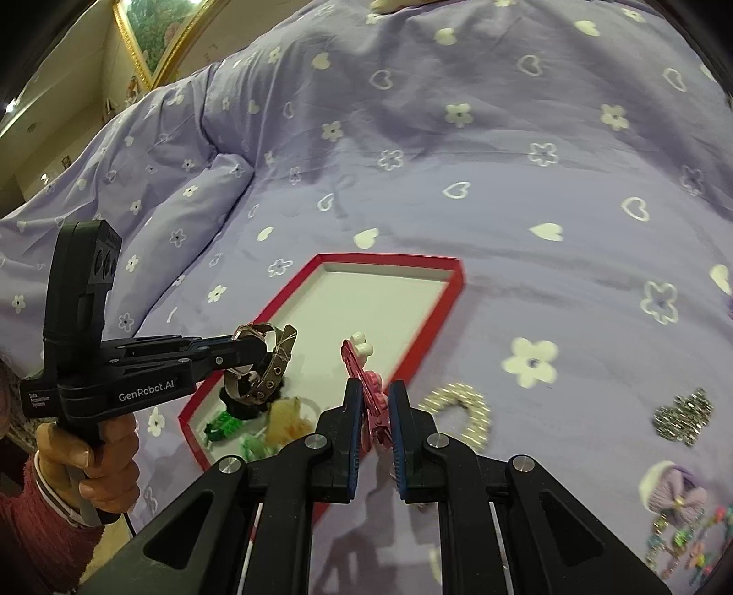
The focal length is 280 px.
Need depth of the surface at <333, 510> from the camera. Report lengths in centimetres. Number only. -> 16.1
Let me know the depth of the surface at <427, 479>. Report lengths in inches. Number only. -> 2.4
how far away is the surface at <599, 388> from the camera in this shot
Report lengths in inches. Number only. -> 5.8
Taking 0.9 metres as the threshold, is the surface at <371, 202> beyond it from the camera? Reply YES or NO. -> NO.
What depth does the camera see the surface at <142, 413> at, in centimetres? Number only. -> 31.2
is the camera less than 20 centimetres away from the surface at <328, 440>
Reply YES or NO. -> YES.
